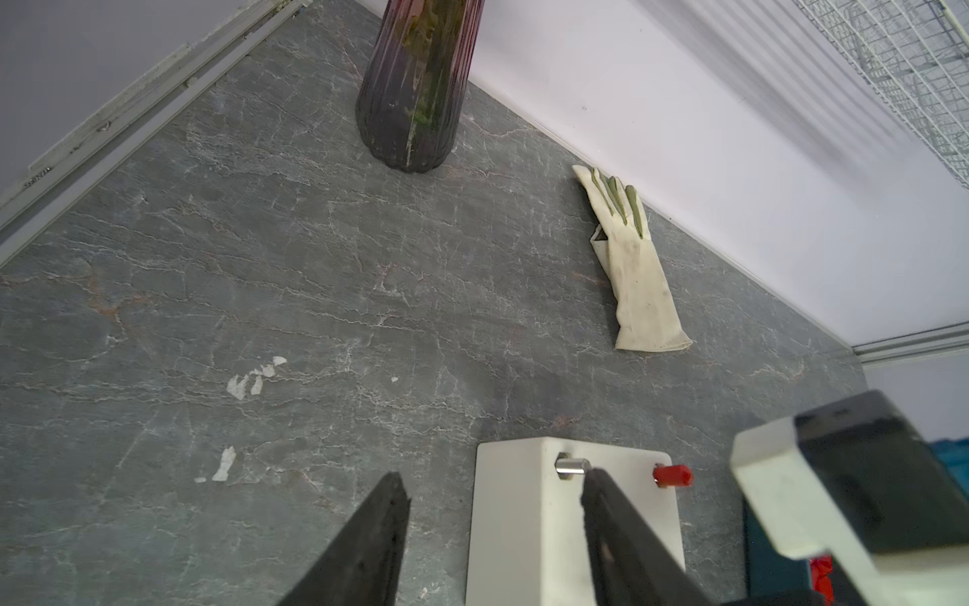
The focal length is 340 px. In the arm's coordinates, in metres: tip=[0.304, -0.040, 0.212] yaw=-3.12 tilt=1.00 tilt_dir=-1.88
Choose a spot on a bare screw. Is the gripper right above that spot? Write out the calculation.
Bare screw: pixel (571, 466)
Going straight down, the gripper lands at: (370, 482)
Gap right in the picture: about 0.094 m
Gap up in the picture: about 0.009 m
Picture right, in the arm's axes = (cos(yaw), sin(yaw)) = (cos(-3.12), sin(-3.12)) = (-1.000, -0.022)
Picture up, in the arm's axes = (-sin(yaw), cos(yaw)) = (0.022, -1.000)
Move = gap right * picture right + gap up * picture up = 0.094 * (-1.000, -0.022) + 0.009 * (0.022, -1.000) = (-0.094, -0.011) m
Goal = tip + move = (0.304, -0.040) + (-0.094, -0.011) = (0.210, -0.051) m
Distance to move = sqrt((-0.094)^2 + (-0.011)^2) = 0.095 m
Lined up (within 0.02 m)? 0.095 >= 0.02, so no
